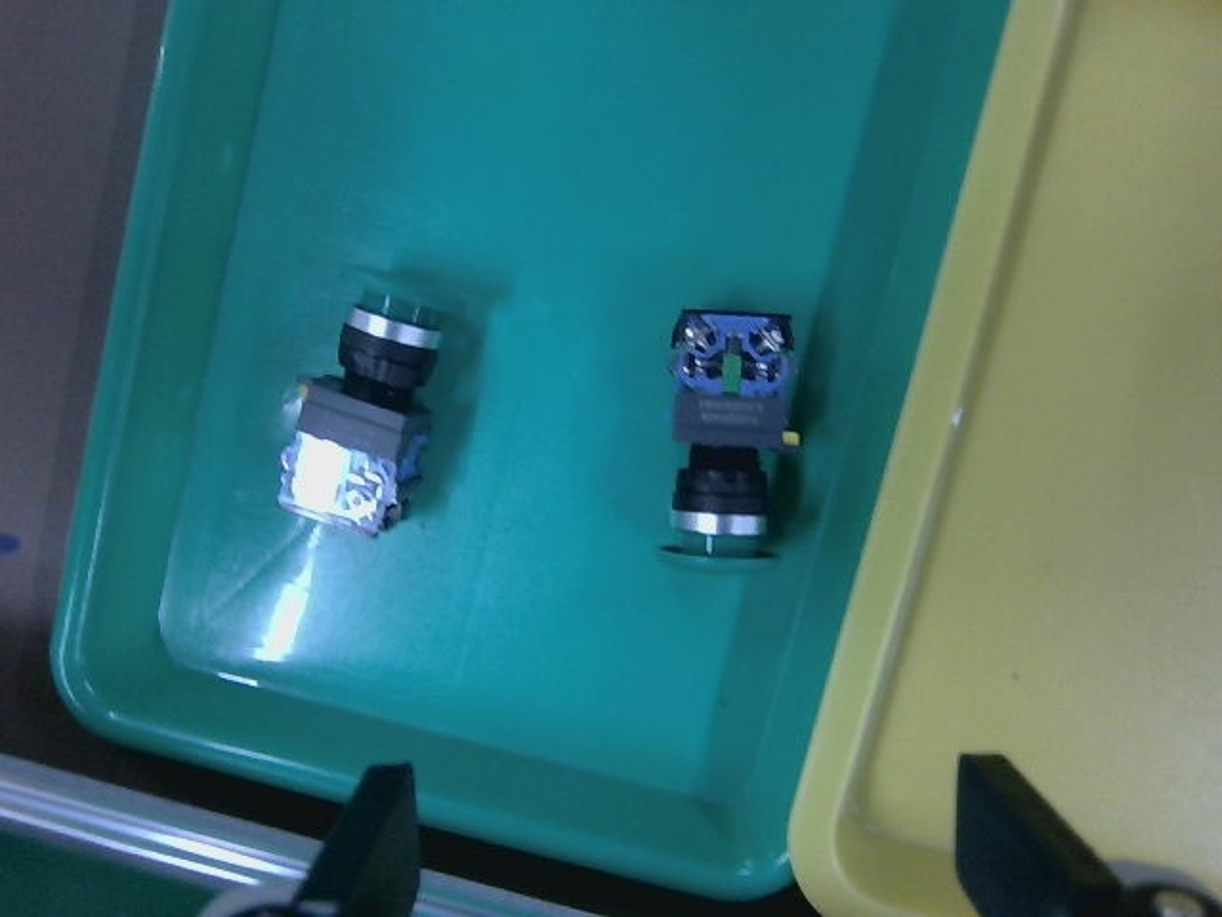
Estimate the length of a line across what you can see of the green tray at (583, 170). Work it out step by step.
True size ≈ 23.8 cm
Edges: (123, 266), (884, 456)
Size in pixels = √((884 − 123)² + (456 − 266)²) = 784 px
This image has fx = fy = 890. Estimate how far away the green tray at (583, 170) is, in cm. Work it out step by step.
Distance = focal length × true size ÷ size in pixels = 890 × 23.8 ÷ 784 = 27.0 cm
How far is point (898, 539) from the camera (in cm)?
25.8
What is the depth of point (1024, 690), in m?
0.29
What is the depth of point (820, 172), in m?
0.28
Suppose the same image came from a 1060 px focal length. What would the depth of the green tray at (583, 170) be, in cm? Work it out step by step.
Distance = focal length × true size ÷ size in pixels = 1060 × 23.8 ÷ 784 = 32.2 cm
